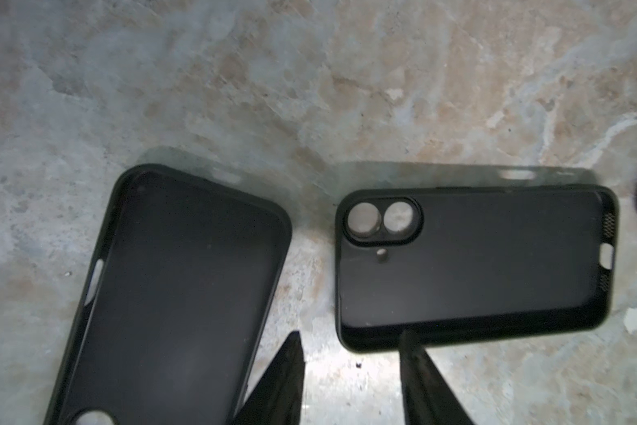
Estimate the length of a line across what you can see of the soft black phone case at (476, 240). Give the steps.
True span ≈ 7.5 cm
Edges: (475, 188), (478, 339)
Apparent span = √((478 − 475)² + (339 − 188)²) = 151 px
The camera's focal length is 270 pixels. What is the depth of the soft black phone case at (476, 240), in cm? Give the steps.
Distance = focal length × true span / apparent span = 270 × 7.5 / 151 = 13.4 cm
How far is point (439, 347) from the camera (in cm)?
14.1
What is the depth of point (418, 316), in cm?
14.2
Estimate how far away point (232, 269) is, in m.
0.12
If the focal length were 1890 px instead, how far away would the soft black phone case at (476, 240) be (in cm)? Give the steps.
Distance = focal length × true span / apparent span = 1890 × 7.5 / 151 = 93.9 cm
